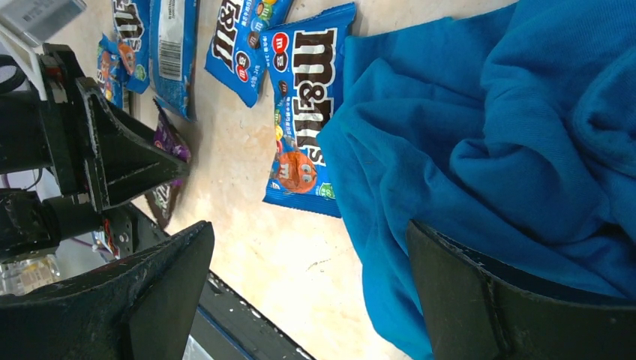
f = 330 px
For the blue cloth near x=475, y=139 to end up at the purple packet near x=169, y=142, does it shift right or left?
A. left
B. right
A. left
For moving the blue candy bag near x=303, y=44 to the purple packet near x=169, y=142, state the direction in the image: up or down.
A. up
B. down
B. down
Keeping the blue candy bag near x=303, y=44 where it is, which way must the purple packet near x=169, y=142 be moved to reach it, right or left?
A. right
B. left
A. right
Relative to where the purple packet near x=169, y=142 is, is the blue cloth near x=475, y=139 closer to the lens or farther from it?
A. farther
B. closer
B. closer
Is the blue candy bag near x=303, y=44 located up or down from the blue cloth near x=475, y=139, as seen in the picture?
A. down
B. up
B. up
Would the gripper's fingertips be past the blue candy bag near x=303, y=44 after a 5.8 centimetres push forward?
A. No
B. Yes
A. No
